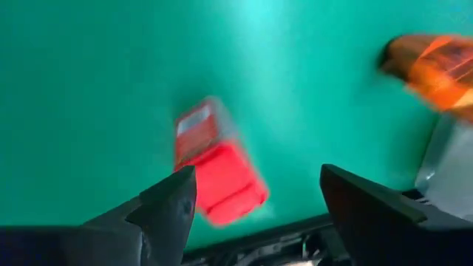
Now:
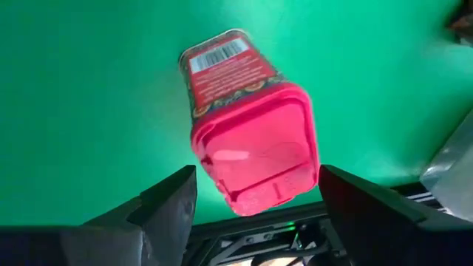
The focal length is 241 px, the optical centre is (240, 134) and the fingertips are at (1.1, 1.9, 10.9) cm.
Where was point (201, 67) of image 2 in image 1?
[183, 129]
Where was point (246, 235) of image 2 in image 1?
[257, 248]
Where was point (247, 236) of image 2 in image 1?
[259, 248]
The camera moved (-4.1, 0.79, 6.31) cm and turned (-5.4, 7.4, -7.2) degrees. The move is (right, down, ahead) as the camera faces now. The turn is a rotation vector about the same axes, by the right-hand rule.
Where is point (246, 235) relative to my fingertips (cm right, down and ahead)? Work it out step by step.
Same point in image 1: (257, 248)
Lens distortion: small
With the camera's turn undone = (257, 248) rotated by (5.4, -7.4, 7.2) degrees = (213, 221)
Disparity in x = 213 - 246 = -33 px
Pixels from centre = 213 - 240 = -27 px
Depth = (focal length * move right - pixels from centre * move ahead) / disparity = (241 * (-4.1) - (-27) * 6.31) / (-33) = (-988.1 - (-170.37)) / (-33) = -817.73 / (-33) = 24.8 cm
Right of the camera = (x - centre x) * depth / focal length = (246 - 240) * 24.8 / 241 = 0.6 cm
Down from the camera = (y - centre y) * depth / focal length = (235 - 134) * 24.8 / 241 = 10.4 cm
From the fingertips = (right, down, depth) - fingertips = (0.6, 10.4, 24.8) - (1.1, 1.9, 10.9) = (-0.5, 8.5, 13.9) cm
If I closed now, would that point be between the fingertips? no
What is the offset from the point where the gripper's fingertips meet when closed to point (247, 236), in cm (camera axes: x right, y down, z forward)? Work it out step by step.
Same point in image 1: (259, 248)
Lens distortion: small
With the camera's turn undone = (259, 248) rotated by (5.4, -7.4, 7.2) degrees = (215, 221)
Disparity in x = 215 - 247 = -32 px
Pixels from centre = 215 - 240 = -25 px
Depth = (focal length * move right - pixels from centre * move ahead) / disparity = (241 * (-4.1) - (-25) * 6.31) / (-32) = (-988.1 - (-157.75)) / (-32) = -830.35 / (-32) = 25.9 cm
Right of the camera = (x - centre x) * depth / focal length = (247 - 240) * 25.9 / 241 = 0.8 cm
Down from the camera = (y - centre y) * depth / focal length = (236 - 134) * 25.9 / 241 = 11.0 cm
From the fingertips = (right, down, depth) - fingertips = (0.8, 11.0, 25.9) - (1.1, 1.9, 10.9) = (-0.3, 9.1, 15.0) cm
If I closed now, would that point be between the fingertips? no
